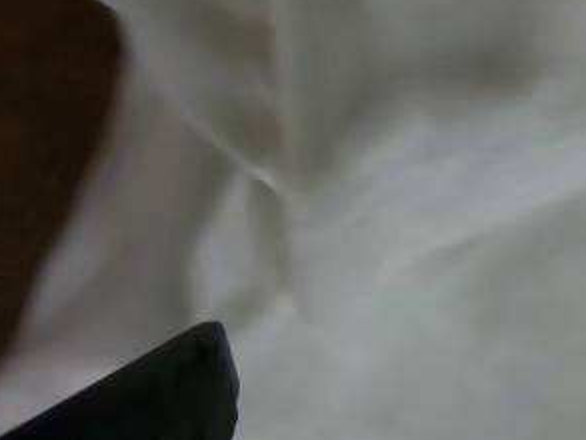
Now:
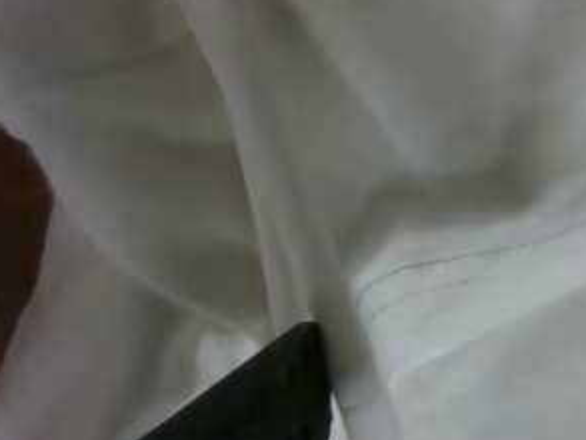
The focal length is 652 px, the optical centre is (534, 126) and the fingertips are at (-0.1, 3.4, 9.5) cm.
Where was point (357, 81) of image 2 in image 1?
out of view
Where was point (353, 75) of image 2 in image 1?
out of view
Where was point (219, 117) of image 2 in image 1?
[263, 0]
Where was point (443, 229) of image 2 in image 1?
[441, 123]
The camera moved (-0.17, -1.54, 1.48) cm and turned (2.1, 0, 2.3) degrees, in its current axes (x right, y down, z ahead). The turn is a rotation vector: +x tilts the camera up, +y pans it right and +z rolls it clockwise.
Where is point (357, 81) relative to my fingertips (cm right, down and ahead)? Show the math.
Same point in image 1: out of view, so can't triangulate
Estimated depth ≈ 12.0 cm
Right of the camera = (x - centre x) * depth / focal length = (357 - 534) * 12.0 / 652 = -3.3 cm
Down from the camera = (y - centre y) * depth / focal length = (81 - 126) * 12.0 / 652 = -0.8 cm
Offset = (right, down, depth) - fingertips = (-3.3, -0.8, 12.0) - (-0.1, 3.4, 9.5) = (-3.2, -4.2, 2.5) cm
If I closed now, would that point be between the fingertips? no
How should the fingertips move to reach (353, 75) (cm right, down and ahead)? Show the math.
Same point in image 1: out of view, so can't triangulate
Estimated depth ≈ 12.0 cm
Right of the camera = (x - centre x) * depth / focal length = (353 - 534) * 12.0 / 652 = -3.3 cm
Down from the camera = (y - centre y) * depth / focal length = (75 - 126) * 12.0 / 652 = -0.9 cm
Offset = (right, down, depth) - fingertips = (-3.3, -0.9, 12.0) - (-0.1, 3.4, 9.5) = (-3.2, -4.3, 2.5) cm
If I closed now, would that point be between the fingertips? no
